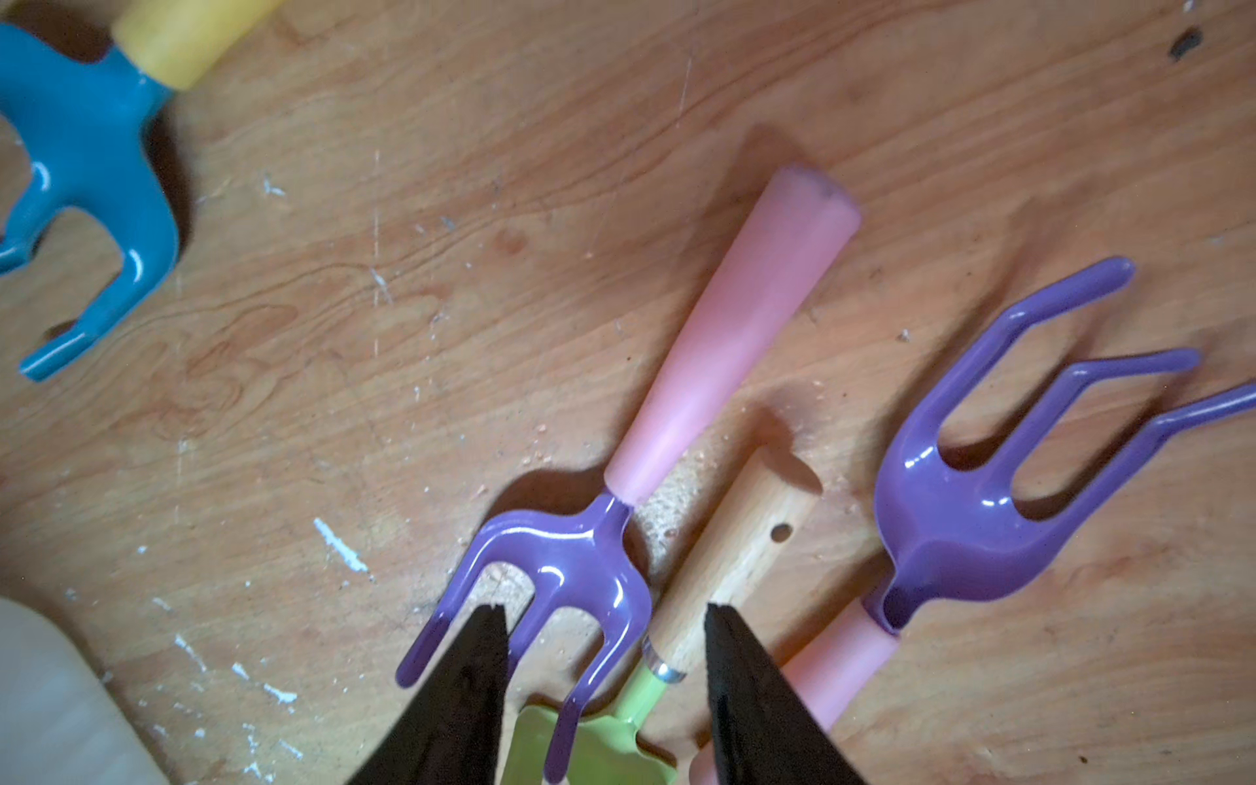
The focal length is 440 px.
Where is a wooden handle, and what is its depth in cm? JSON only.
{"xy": [774, 494], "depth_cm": 13.1}
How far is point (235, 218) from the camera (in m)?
0.146
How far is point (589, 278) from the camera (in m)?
0.142
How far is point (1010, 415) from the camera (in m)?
0.143
